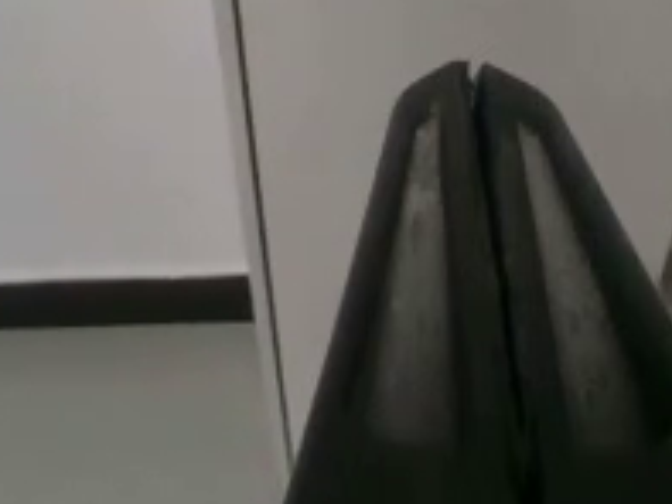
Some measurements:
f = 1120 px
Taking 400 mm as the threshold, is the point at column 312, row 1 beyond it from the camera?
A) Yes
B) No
A)

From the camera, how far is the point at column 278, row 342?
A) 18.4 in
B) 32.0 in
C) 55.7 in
B)

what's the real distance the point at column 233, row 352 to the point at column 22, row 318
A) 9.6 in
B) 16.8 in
A)

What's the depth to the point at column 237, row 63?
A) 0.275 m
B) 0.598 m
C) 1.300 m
B)

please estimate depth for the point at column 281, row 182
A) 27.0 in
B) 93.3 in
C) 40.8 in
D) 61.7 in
A)

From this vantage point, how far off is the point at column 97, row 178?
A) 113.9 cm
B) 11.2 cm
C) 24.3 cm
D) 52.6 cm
A)

